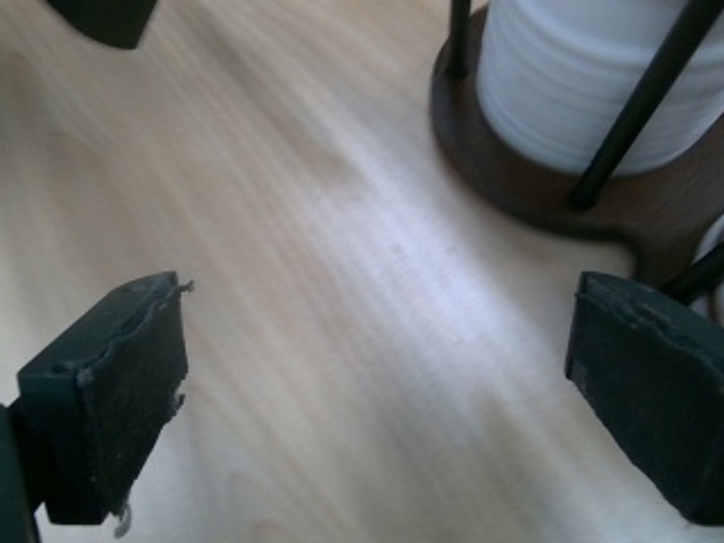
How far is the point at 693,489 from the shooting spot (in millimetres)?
66

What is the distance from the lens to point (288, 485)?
0.455 feet

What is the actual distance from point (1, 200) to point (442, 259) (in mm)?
172

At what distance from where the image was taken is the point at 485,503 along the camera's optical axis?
134mm

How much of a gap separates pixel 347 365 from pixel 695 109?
0.385 ft

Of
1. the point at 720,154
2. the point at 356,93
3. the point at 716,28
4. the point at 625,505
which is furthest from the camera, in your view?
the point at 356,93

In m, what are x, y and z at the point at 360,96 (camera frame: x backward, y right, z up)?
(-0.193, -0.001, 0.069)

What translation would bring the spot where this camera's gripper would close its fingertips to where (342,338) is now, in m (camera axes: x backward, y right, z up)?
(-0.042, -0.009, -0.015)

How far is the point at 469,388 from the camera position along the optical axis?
14.6cm

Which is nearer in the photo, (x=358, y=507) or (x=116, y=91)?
(x=358, y=507)

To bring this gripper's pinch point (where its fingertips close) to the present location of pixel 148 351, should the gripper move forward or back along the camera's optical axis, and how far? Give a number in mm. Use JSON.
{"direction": "back", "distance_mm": 35}

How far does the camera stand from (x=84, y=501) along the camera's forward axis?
0.213 feet

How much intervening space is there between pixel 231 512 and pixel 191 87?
163mm

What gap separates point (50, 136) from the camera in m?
0.196

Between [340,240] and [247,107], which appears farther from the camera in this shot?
[247,107]

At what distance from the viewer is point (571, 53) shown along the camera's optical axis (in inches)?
4.95

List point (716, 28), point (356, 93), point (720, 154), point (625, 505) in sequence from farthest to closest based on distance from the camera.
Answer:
point (356, 93) → point (720, 154) → point (625, 505) → point (716, 28)

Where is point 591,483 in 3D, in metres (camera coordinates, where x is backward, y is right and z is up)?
(-0.135, 0.061, -0.057)

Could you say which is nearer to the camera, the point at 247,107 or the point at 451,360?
the point at 451,360

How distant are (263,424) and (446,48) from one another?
0.146m

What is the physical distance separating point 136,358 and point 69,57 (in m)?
0.203

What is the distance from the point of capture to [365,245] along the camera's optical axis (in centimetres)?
16.7

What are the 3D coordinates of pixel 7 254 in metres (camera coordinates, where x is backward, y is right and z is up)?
(-0.175, -0.132, 0.006)

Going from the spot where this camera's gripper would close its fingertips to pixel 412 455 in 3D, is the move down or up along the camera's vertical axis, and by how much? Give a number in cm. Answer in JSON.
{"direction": "down", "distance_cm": 4.6}

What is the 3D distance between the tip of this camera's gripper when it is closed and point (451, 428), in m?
0.054

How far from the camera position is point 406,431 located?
14.3 centimetres

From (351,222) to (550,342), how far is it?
74mm
